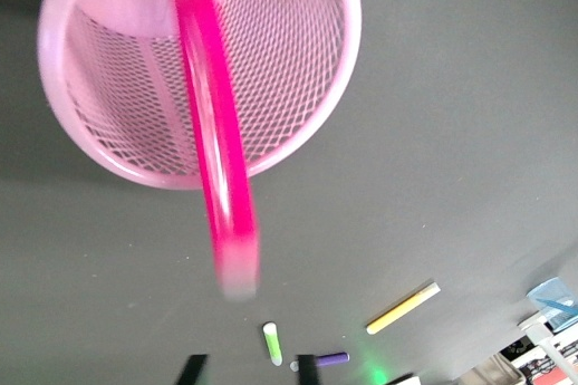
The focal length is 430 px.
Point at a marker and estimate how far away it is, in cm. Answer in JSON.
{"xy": [221, 152], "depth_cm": 11.5}
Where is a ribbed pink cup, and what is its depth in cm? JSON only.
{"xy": [300, 108], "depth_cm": 14.9}
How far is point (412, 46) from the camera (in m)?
0.27
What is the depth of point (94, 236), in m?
0.28
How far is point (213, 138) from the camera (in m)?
0.11
